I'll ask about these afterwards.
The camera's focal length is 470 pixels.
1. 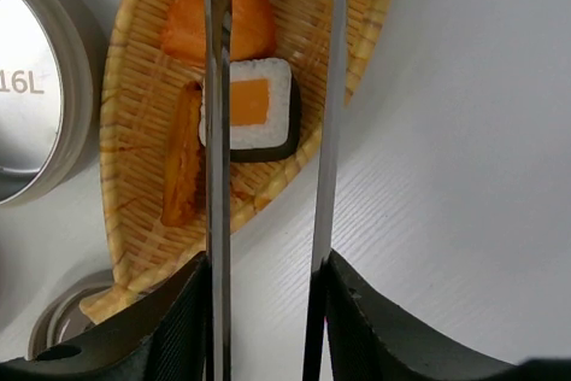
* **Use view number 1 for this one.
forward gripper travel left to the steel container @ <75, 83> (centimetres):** 8.1
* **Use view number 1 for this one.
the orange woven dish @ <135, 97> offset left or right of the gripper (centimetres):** 6.2 to the left
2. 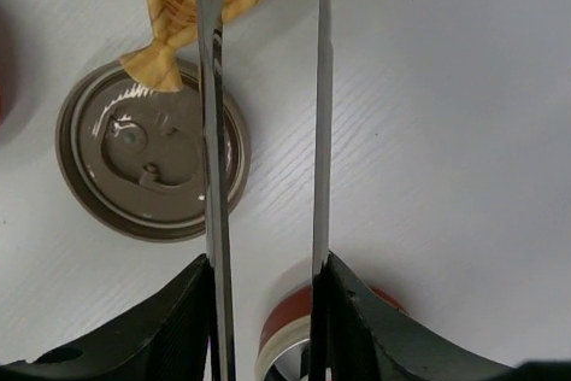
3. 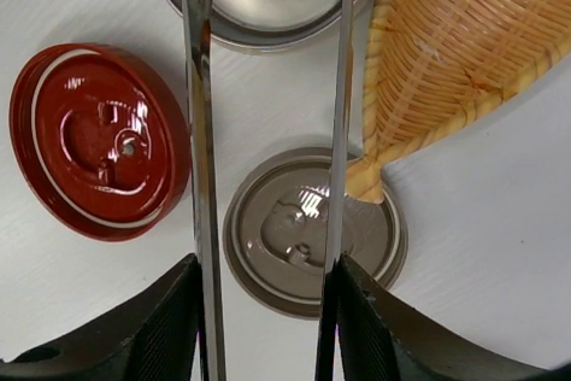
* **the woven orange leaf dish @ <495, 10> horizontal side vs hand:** right
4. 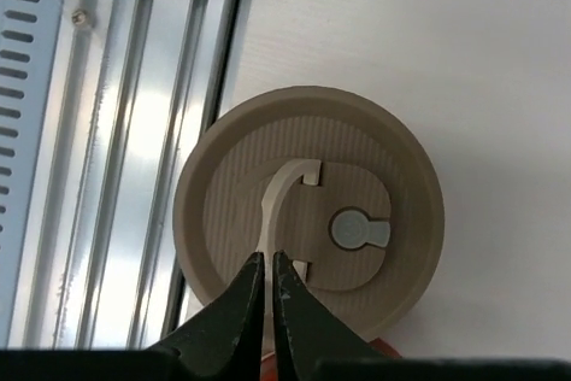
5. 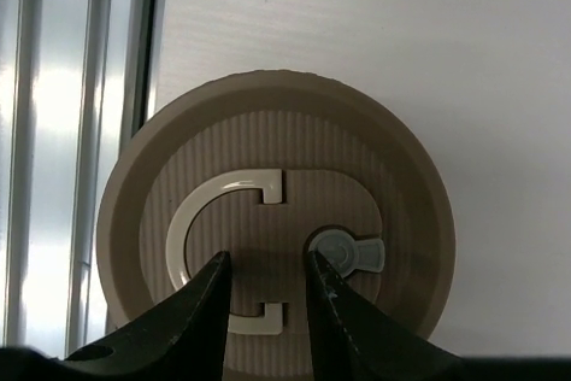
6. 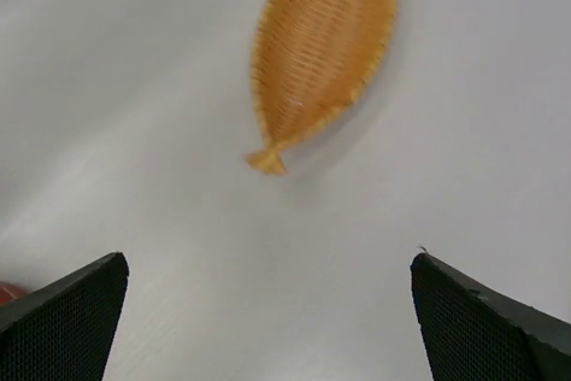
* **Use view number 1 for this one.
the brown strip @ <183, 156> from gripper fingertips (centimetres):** 8.4
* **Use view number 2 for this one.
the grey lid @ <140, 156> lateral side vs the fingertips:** left
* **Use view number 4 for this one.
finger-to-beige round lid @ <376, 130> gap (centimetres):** 7.9
